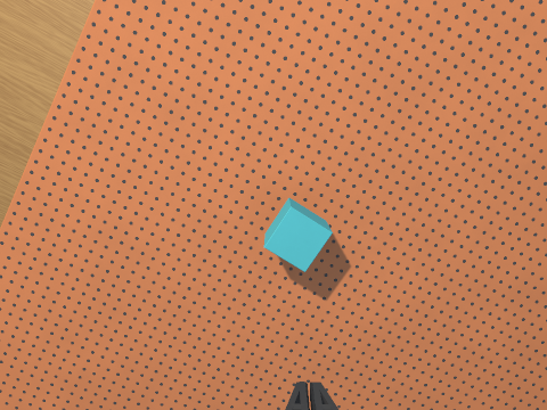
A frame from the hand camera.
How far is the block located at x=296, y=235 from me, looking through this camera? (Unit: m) 0.283 metres
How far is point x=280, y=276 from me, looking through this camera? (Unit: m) 0.331 metres
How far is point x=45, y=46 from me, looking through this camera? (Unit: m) 1.104 metres
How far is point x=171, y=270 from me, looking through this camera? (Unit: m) 0.330 metres
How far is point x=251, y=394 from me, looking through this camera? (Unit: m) 0.357 metres
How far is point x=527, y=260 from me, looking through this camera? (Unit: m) 0.327 metres
